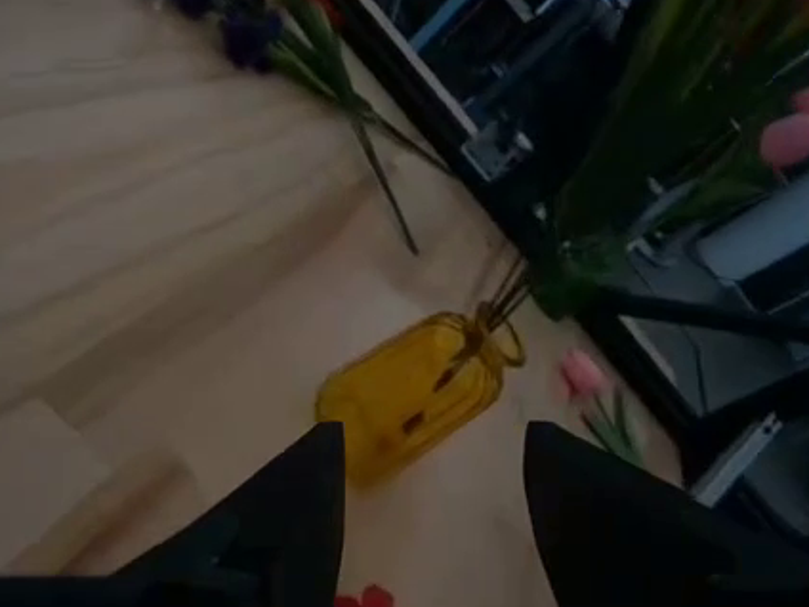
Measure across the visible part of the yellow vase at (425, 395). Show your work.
True size: about 5.8 cm
Endpoints: (390, 338), (449, 434)
Apparent size = sqrt((449 - 390)^2 + (434 - 338)^2) = 113 px
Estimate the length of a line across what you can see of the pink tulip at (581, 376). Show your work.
True size: about 4.7 cm
Endpoints: (567, 356), (594, 395)
Apparent size = sqrt((594 - 567)^2 + (395 - 356)^2) = 47 px
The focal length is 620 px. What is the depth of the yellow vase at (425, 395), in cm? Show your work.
Depth = focal length * true size / apparent size = 620 * 5.8 / 113 = 31.8 cm
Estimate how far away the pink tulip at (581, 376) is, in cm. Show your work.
Depth = focal length * true size / apparent size = 620 * 4.7 / 47 = 62.0 cm
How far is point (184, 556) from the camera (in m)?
0.06
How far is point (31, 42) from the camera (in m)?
0.34
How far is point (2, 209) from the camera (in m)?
0.27
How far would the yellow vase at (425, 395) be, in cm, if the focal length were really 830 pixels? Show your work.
Depth = focal length * true size / apparent size = 830 * 5.8 / 113 = 42.6 cm
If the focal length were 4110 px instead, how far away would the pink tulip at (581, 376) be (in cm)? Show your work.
Depth = focal length * true size / apparent size = 4110 * 4.7 / 47 = 411.0 cm
